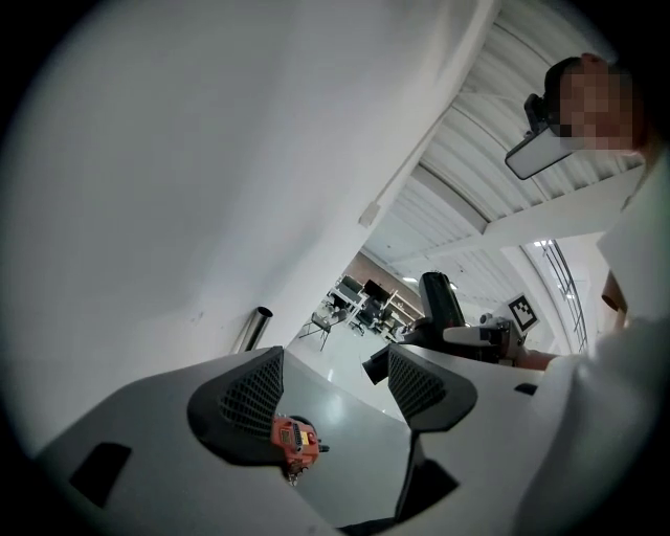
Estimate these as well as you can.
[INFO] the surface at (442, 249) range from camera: 103.7in
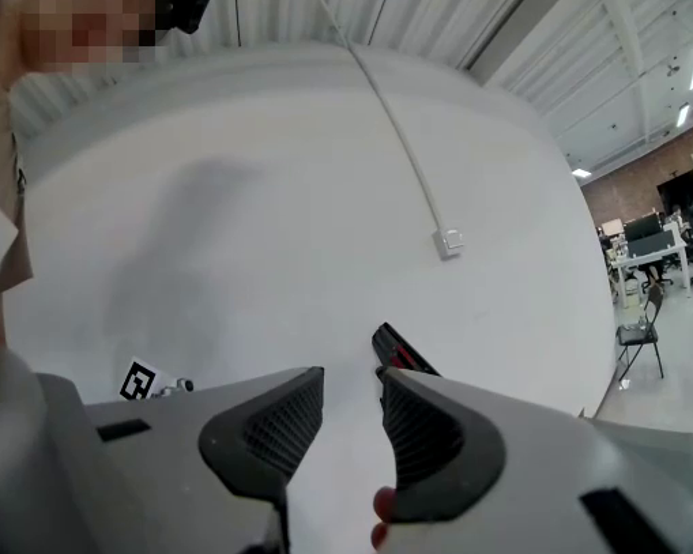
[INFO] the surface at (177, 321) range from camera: 17.6in
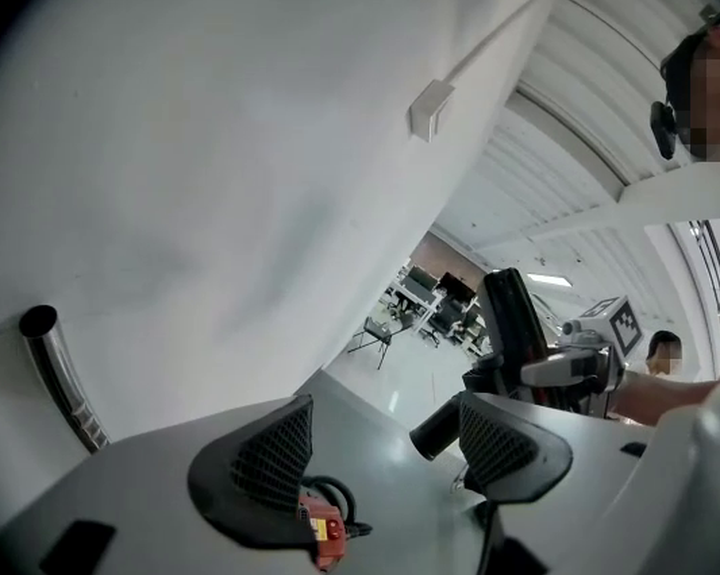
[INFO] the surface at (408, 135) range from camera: 13.8in
